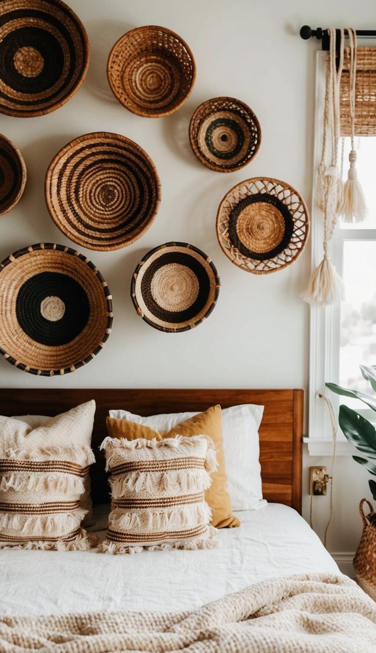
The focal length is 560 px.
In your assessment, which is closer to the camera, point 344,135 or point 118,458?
point 118,458

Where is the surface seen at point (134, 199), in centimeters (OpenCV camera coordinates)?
(-23, -55, 241)

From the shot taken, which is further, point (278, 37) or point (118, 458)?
point (278, 37)

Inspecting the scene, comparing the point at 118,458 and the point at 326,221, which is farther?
the point at 326,221

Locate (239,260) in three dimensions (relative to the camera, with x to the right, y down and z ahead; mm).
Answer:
(218, -278, 2355)

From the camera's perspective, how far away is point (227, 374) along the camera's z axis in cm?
248

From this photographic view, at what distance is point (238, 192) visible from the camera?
2.36 m

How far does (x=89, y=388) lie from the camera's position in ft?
8.10

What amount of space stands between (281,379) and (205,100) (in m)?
1.26

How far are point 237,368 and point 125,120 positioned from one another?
118 centimetres

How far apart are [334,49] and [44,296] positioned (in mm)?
1619

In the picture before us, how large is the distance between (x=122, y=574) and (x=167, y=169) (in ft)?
5.30

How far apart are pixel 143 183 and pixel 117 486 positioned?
1.26 m

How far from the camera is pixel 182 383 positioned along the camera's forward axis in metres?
2.48

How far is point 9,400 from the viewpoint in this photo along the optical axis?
2.44 m

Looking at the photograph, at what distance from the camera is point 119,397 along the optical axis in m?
2.43

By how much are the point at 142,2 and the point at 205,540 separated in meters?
2.17

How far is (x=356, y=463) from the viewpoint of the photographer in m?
2.51

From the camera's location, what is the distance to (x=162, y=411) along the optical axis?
2.43 m

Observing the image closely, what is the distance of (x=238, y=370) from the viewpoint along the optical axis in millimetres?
2481

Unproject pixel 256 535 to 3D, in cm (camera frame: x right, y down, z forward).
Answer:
(25, 75, 201)
